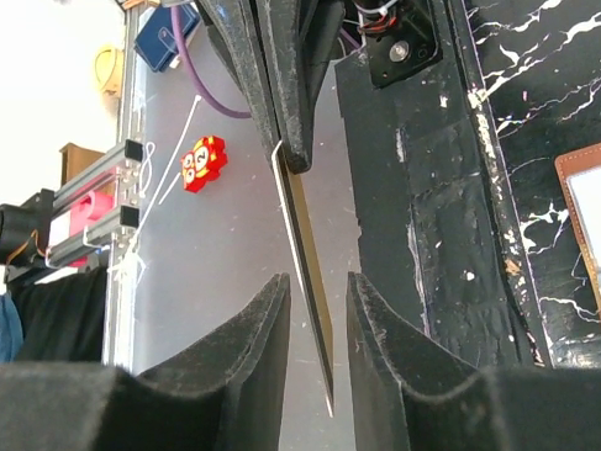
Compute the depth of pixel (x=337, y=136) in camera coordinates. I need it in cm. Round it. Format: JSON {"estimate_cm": 47}
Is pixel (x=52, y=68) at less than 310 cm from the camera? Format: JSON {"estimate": true}
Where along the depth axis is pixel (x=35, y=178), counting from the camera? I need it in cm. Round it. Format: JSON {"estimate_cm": 226}
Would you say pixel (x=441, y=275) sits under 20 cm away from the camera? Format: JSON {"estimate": false}
